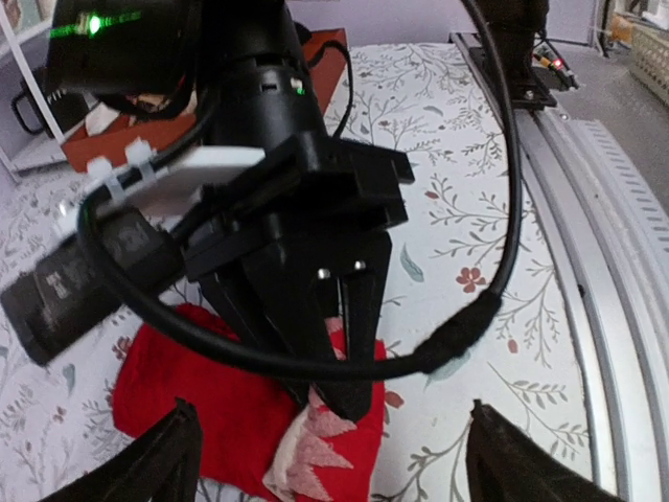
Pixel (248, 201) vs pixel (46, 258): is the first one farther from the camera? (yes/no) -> yes
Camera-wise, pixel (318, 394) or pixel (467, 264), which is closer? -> pixel (318, 394)
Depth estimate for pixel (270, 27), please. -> about 13.8 centimeters
